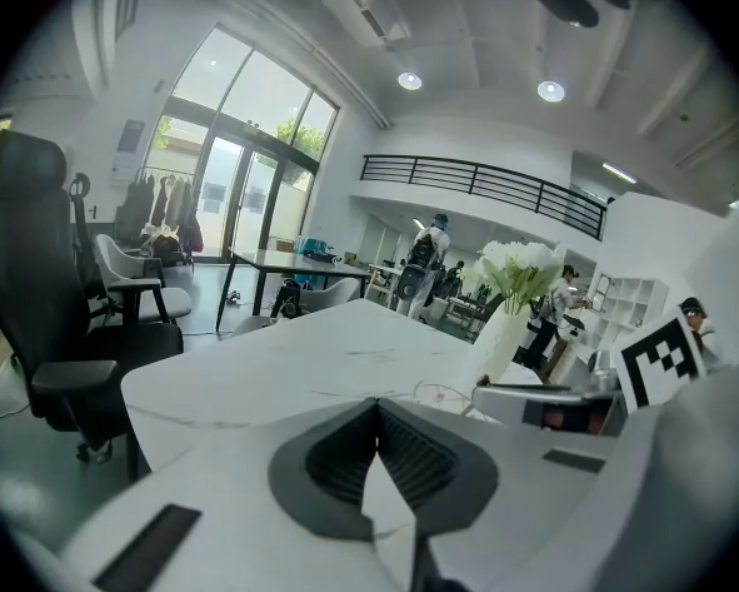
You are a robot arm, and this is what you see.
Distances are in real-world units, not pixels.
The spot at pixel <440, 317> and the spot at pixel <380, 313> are 3.54m apart.
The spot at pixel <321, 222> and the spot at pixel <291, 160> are 1.62m apart.
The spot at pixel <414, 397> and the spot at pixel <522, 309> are 0.23m apart.
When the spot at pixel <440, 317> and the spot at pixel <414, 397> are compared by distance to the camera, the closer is the spot at pixel <414, 397>.
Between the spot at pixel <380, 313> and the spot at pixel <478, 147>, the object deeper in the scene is the spot at pixel <478, 147>.
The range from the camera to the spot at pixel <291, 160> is 3.53m.
